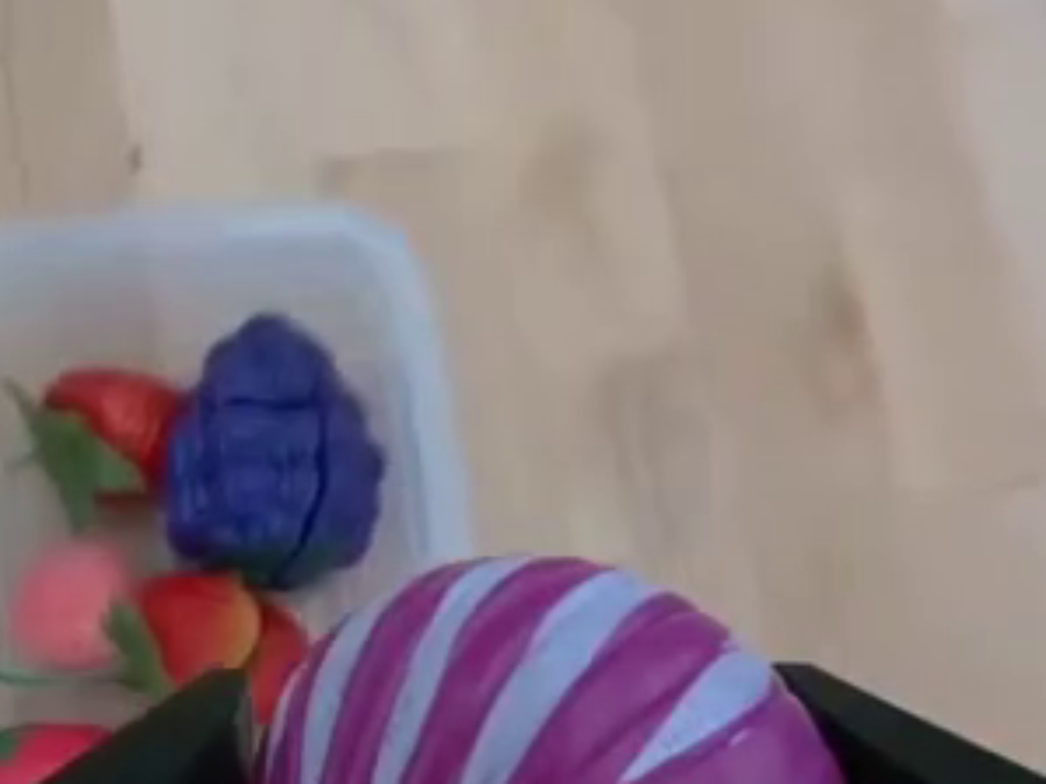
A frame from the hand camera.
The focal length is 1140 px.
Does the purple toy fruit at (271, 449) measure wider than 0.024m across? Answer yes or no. yes
